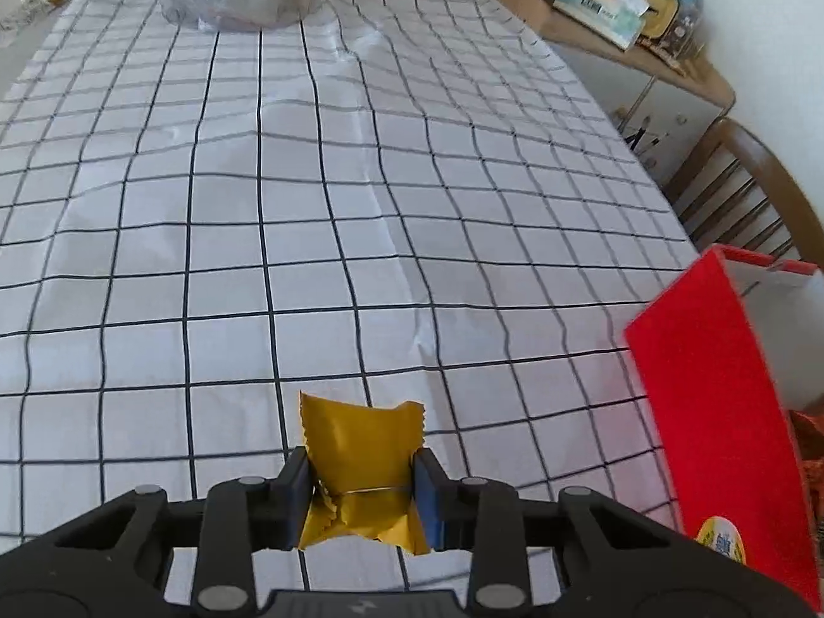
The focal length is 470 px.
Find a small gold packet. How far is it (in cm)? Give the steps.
Pixel: (361, 449)
Endpoints: (364, 537), (365, 407)
Size in the image = sqrt((365 - 364)^2 + (537 - 407)^2) = 130 px
Physical size ≈ 4.0 cm
Distance from the camera = focal length * physical size / size in the image = 470 * 4.0 / 130 = 14.5 cm
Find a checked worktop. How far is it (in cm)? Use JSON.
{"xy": [265, 190], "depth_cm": 30.6}
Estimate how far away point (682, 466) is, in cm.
25.4
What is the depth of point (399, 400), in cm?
25.3
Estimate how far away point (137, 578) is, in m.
0.059
